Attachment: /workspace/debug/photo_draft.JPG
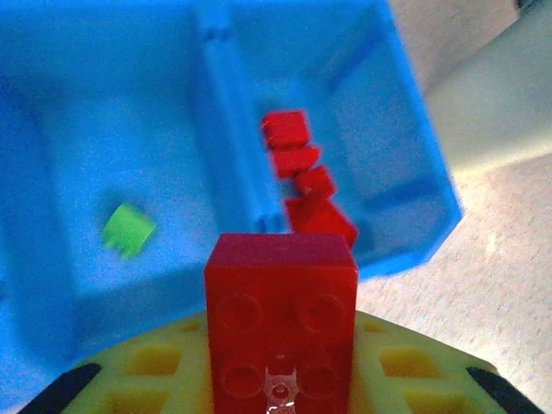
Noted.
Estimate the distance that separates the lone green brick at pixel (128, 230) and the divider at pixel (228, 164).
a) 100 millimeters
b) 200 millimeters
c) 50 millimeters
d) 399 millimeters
a
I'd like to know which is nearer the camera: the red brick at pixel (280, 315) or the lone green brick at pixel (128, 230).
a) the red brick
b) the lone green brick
a
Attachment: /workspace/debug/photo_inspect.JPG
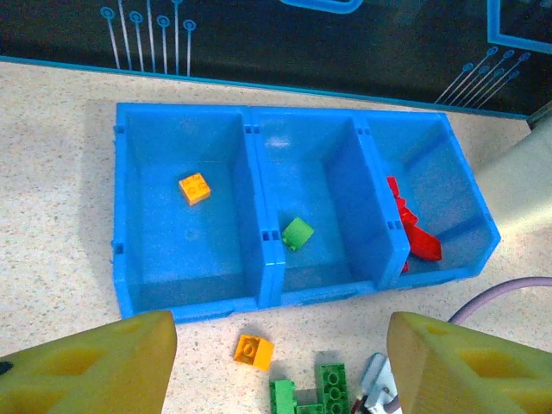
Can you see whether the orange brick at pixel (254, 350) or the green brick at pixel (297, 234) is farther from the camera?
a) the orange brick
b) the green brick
b
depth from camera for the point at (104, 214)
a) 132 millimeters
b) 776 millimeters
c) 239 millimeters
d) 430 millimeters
d
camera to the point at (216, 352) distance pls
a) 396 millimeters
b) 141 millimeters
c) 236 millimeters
a
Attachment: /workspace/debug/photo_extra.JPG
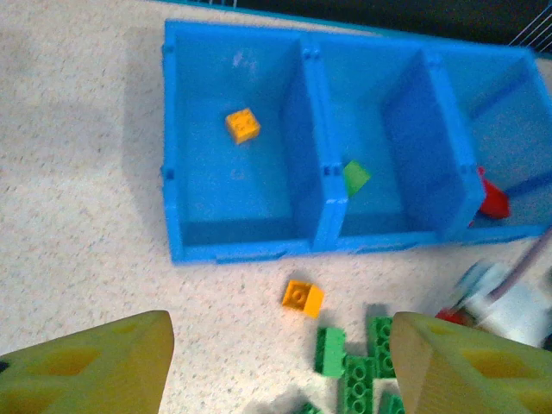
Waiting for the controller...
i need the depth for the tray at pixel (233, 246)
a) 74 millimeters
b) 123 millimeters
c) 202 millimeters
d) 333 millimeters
d
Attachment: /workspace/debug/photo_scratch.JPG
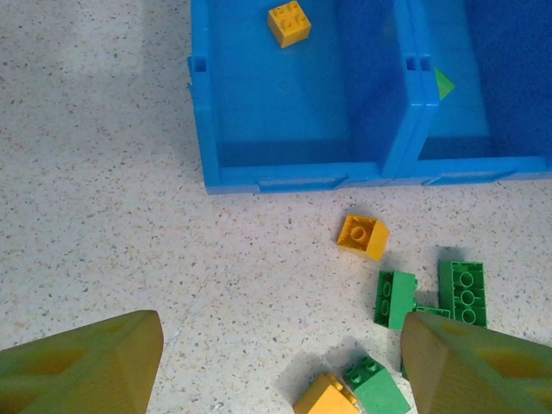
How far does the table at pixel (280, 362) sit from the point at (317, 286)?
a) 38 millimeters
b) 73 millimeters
b
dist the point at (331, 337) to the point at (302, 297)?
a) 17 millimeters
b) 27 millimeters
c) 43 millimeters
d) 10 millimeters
c
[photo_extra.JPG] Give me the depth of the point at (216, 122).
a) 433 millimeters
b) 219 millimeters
a
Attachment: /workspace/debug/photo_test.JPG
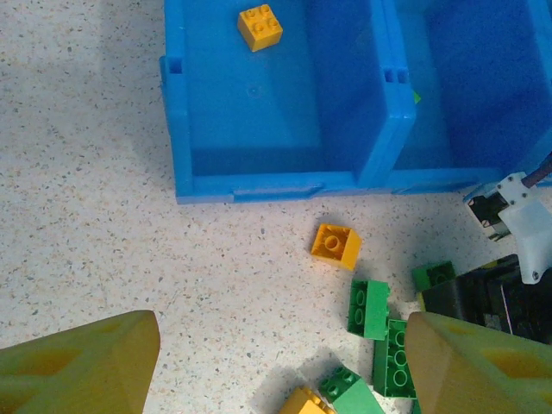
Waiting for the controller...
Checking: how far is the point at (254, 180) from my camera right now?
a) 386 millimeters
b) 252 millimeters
b
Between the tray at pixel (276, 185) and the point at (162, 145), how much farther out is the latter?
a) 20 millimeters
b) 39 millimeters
b
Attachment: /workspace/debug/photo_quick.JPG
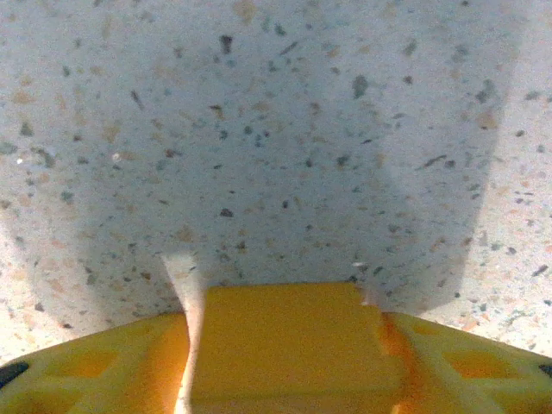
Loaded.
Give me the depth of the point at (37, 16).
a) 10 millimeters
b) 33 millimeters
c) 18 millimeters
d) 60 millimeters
d
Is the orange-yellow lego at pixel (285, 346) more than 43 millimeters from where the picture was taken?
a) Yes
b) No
a
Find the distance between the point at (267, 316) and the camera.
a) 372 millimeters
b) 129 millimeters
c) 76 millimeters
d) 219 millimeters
c
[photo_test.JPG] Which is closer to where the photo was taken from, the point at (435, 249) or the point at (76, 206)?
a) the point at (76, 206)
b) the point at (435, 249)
a
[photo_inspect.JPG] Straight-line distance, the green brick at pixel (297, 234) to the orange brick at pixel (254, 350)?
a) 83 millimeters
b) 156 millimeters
b
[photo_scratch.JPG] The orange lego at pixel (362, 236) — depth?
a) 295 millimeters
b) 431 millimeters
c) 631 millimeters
a
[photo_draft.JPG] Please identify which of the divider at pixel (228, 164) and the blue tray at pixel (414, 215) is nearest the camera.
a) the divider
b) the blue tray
a
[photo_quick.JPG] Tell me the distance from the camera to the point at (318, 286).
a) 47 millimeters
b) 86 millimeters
b
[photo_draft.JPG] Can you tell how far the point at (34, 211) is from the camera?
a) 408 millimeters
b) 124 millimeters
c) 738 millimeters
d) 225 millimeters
d
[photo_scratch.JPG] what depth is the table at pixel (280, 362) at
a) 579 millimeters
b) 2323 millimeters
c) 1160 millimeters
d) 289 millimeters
d
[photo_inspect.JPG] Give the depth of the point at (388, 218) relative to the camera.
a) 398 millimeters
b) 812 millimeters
a
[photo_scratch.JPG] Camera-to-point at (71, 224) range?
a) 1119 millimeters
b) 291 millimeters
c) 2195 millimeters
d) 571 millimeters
b
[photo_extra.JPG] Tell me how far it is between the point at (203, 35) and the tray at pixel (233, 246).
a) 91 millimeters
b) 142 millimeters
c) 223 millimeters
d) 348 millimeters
c
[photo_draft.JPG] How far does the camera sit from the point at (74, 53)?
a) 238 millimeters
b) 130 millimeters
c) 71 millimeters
a
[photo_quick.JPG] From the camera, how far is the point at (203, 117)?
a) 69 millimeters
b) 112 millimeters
a
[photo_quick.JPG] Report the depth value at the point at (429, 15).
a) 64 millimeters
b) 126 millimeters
a
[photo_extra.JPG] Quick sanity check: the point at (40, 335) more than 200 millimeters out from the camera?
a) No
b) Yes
b
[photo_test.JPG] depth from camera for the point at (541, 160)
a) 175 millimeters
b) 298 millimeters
b
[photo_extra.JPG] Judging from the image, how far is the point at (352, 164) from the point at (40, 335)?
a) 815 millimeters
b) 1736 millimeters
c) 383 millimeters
c
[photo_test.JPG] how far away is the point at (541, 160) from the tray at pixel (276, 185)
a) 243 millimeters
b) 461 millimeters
a
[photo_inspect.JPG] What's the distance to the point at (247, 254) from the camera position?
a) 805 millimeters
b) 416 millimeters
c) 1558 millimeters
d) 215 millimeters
b
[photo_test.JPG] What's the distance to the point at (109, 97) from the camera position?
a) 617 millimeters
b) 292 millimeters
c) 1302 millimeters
b
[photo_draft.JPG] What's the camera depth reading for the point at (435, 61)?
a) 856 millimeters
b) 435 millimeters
b
